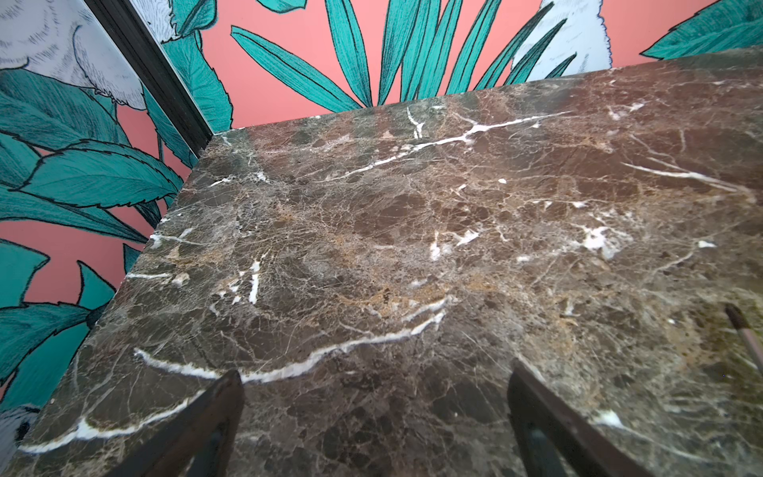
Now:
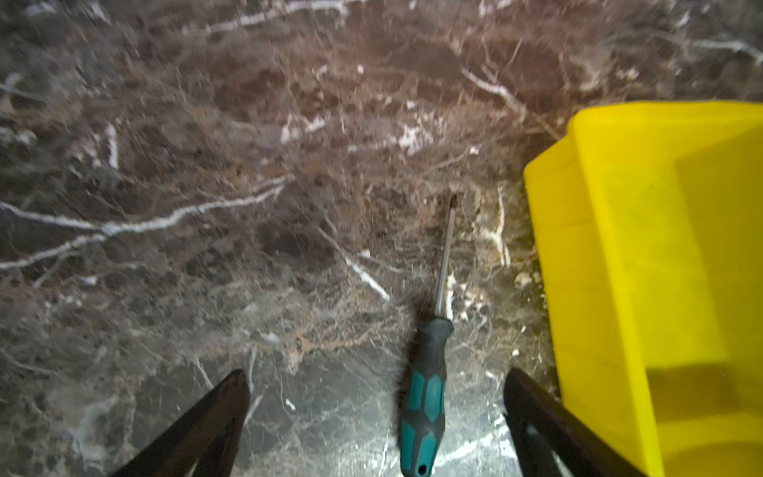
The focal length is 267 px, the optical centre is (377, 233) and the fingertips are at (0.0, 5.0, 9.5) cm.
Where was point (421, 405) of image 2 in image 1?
out of view
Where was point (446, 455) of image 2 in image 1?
out of view
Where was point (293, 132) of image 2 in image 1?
[443, 247]
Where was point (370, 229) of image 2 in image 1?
[600, 372]
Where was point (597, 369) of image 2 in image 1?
out of view
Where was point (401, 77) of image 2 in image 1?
[553, 180]
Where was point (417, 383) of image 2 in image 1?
out of view
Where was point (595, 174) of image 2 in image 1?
out of view
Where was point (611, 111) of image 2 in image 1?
out of view
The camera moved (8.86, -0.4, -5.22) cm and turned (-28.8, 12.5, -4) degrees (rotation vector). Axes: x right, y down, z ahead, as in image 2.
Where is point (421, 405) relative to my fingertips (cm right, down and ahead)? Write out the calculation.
Match in image 1: out of view, so can't triangulate
Estimated depth ≈ 19.0 cm
Right of the camera ≈ 3.2 cm
Down from the camera ≈ 11.4 cm
From the fingertips = (right, down, depth) − fingertips = (3.2, 11.4, 19.0) − (0.0, 5.0, 9.5) = (3.2, 6.4, 9.5) cm
Between the fingers? no
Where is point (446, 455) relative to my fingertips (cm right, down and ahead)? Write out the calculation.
Match in image 1: out of view, so can't triangulate
Estimated depth ≈ 21.1 cm
Right of the camera ≈ 5.5 cm
Down from the camera ≈ 16.5 cm
From the fingertips = (right, down, depth) − fingertips = (5.5, 16.5, 21.1) − (0.0, 5.0, 9.5) = (5.5, 11.5, 11.6) cm
Between the fingers? no
